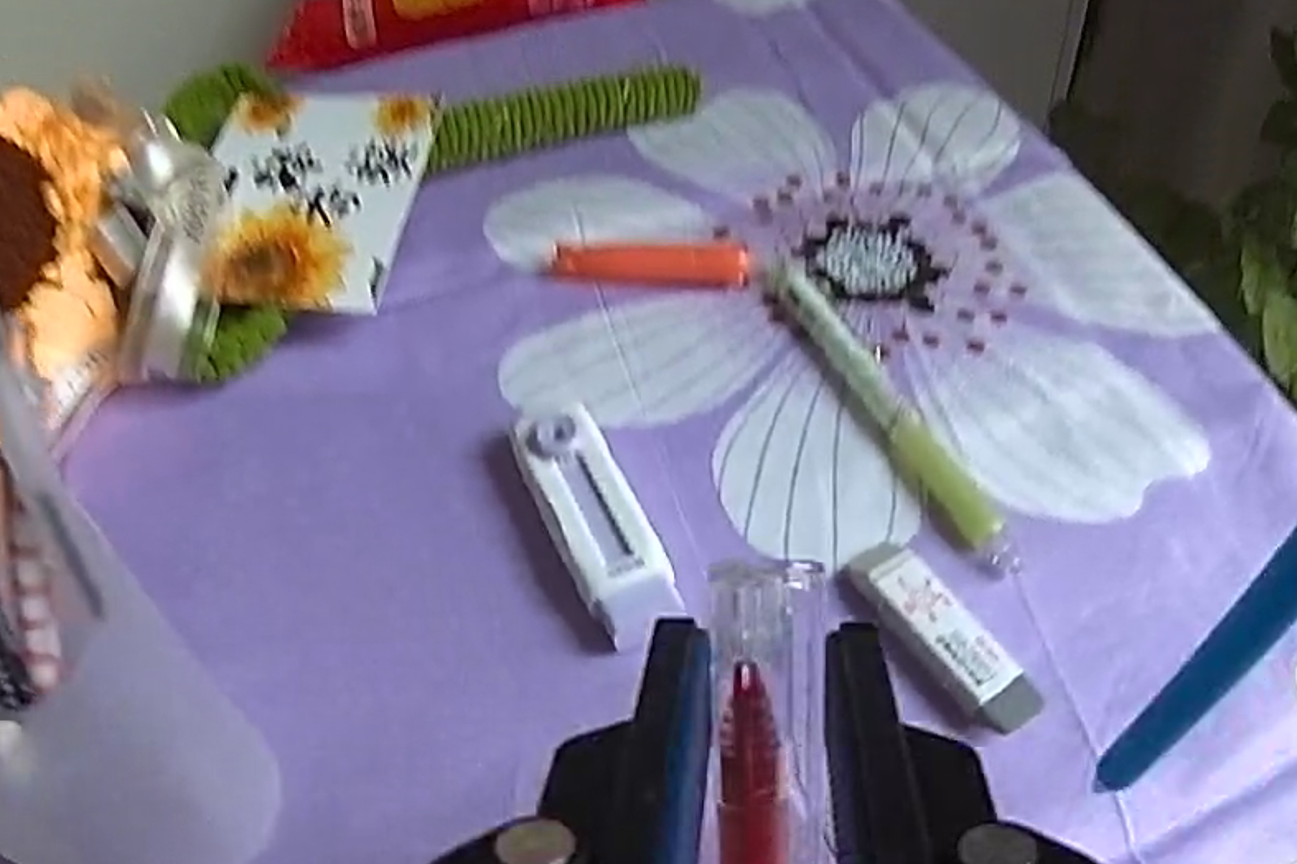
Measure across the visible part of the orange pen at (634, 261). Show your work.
Actual size ~ 7.2 cm
Opposite edges: (548, 259), (755, 266)
Size in pixels = sqrt((755 - 548)**2 + (266 - 259)**2) = 207 px
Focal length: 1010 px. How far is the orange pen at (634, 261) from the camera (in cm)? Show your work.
Depth = focal length * actual size / size in pixels = 1010 * 7.2 / 207 = 35.1 cm
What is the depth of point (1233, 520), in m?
0.289
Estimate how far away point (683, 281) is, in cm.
34.2
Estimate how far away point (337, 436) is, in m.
0.294
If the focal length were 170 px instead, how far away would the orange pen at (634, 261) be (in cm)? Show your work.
Depth = focal length * actual size / size in pixels = 170 * 7.2 / 207 = 5.9 cm
